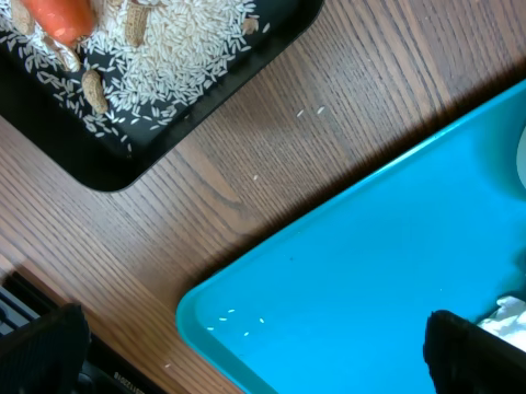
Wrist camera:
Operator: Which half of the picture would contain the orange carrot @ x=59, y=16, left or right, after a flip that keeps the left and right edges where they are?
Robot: left
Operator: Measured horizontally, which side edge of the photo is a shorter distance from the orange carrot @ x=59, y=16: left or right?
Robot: left
